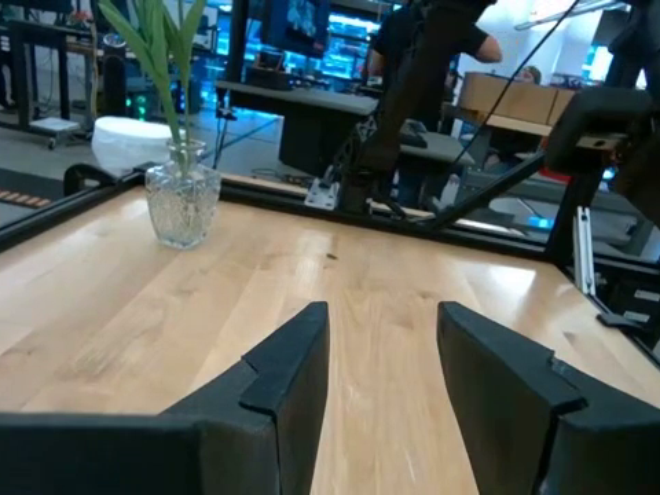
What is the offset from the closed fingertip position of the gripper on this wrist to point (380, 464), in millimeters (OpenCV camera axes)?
(21, 127, 190)

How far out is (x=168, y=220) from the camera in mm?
532

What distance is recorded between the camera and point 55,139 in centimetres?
431.8

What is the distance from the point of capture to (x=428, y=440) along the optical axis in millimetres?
326

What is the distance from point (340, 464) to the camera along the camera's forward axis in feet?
0.964

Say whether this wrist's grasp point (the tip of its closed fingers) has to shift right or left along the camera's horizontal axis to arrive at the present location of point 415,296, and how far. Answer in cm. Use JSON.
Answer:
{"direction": "right", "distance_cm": 9.4}

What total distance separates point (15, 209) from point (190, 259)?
2.917 m

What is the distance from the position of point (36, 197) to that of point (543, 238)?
10.818 feet

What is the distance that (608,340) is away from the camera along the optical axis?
52.8 centimetres

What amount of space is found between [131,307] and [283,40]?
1132 millimetres

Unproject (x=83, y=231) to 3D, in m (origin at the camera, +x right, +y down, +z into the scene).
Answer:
(-0.303, -0.019, 0.554)

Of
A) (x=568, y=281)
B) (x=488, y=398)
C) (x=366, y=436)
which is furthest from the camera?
(x=568, y=281)

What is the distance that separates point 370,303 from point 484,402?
438 mm

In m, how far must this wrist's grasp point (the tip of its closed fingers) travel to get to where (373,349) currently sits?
0.327

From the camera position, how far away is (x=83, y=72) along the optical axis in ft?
15.934

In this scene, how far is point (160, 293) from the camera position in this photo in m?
0.454

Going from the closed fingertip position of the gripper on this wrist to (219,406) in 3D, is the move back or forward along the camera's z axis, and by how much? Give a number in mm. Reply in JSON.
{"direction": "back", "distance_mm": 48}

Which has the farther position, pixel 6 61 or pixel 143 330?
pixel 6 61

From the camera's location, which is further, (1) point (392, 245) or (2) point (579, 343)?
(1) point (392, 245)

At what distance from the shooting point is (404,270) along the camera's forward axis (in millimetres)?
621

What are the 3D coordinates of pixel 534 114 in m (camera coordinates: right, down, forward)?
(1.067, -0.692, 2.290)

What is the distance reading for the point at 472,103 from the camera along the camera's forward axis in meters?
2.381

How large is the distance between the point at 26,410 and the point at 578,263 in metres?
0.736

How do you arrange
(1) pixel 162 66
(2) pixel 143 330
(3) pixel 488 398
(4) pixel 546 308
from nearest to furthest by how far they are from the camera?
(3) pixel 488 398, (2) pixel 143 330, (1) pixel 162 66, (4) pixel 546 308

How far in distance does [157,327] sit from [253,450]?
1.261ft

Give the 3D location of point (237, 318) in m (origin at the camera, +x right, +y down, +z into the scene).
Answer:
(-0.090, 0.069, 0.437)

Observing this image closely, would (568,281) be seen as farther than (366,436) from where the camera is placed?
Yes
